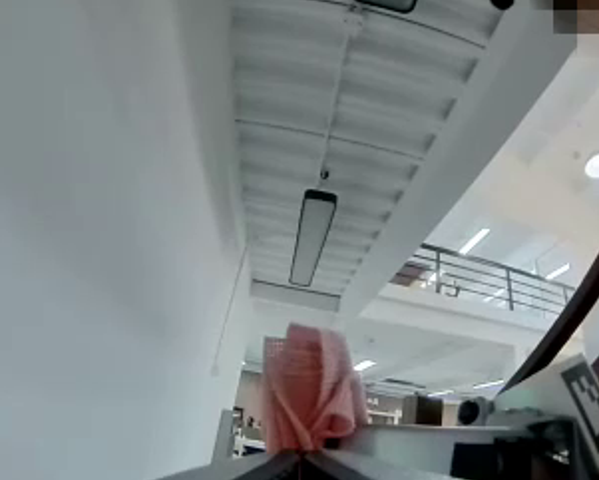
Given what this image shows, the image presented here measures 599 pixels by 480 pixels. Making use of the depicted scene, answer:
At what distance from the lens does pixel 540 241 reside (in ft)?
13.915

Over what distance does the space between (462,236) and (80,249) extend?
5.128m

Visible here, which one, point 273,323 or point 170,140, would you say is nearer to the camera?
point 170,140

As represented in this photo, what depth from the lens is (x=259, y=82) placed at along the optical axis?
1.372 metres

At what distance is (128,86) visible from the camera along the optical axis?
623 mm

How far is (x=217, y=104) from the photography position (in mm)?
1250

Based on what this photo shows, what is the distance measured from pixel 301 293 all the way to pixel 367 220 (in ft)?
5.255

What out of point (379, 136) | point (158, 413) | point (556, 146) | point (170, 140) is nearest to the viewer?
point (170, 140)

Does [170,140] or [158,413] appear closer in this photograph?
[170,140]

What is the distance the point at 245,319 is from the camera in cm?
340.0

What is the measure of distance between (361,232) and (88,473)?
81.96 inches

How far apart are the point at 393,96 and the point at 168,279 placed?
1.237m

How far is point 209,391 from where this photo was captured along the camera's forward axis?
2.026 meters

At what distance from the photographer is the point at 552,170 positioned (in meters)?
3.251

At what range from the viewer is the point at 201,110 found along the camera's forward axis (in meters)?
1.101

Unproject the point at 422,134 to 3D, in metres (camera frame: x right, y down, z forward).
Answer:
(0.604, -0.542, 1.455)

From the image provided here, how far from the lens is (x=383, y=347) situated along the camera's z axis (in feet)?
14.093

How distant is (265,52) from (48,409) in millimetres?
1441

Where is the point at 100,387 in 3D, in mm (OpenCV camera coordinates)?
(-551, 377, 661)

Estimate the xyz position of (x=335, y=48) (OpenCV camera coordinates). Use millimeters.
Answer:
(144, -796, 1192)

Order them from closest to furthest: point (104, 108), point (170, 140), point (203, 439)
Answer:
point (104, 108) → point (170, 140) → point (203, 439)

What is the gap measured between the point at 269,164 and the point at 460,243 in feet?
13.321

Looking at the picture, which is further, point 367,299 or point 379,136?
point 367,299
